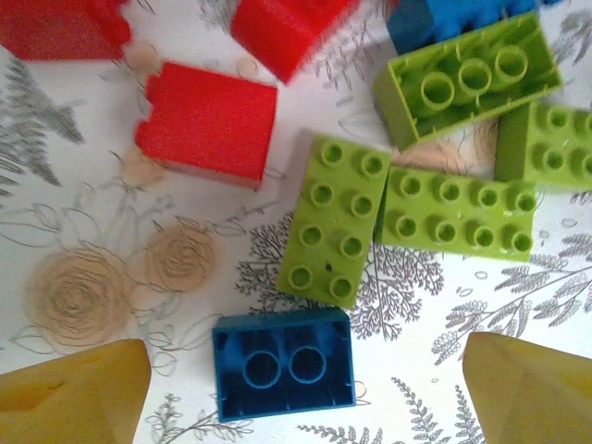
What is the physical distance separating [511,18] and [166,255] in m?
0.16

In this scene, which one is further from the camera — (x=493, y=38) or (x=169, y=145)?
(x=493, y=38)

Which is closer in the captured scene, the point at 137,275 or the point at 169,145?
the point at 169,145

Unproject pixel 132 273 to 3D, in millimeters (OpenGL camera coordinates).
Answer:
(-66, -20, -142)

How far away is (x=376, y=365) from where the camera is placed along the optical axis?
0.15 meters

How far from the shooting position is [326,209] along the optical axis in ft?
0.46

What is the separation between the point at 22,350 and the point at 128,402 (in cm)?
8.4

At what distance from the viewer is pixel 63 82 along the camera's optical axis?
0.464 ft

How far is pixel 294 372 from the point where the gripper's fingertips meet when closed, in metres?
0.04

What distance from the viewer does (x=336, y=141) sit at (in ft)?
0.45

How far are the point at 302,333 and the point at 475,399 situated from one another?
0.193ft

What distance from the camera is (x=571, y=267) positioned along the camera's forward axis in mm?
159

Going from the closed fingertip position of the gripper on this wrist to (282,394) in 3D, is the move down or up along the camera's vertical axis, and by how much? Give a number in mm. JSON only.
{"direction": "down", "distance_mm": 27}

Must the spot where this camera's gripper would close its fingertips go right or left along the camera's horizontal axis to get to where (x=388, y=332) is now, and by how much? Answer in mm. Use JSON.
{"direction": "right", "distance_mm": 35}

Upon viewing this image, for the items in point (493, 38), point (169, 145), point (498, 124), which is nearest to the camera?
point (169, 145)

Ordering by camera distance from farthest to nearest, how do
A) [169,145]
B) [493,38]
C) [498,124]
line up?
[498,124] → [493,38] → [169,145]

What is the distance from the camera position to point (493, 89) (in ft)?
0.46

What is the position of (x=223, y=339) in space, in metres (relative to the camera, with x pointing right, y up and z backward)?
(-0.026, -0.041, -0.125)

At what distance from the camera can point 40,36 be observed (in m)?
0.12

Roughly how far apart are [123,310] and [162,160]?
0.06 meters

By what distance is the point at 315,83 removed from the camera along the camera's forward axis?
15.1 cm

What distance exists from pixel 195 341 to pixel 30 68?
126 millimetres

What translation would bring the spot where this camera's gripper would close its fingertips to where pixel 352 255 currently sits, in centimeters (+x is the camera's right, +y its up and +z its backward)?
(1.9, 2.2, -4.4)

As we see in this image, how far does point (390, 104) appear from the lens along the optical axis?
139 millimetres

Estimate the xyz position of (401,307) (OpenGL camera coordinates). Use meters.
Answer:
(0.043, -0.036, -0.151)

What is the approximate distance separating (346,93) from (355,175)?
3.8 centimetres
